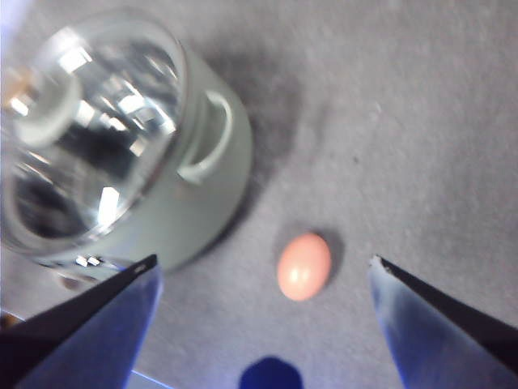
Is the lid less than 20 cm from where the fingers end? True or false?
false
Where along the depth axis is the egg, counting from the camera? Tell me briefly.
In camera coordinates, the egg has a depth of 31.0 cm.
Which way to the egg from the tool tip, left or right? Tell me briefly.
To center on the egg, the arm must translate right.
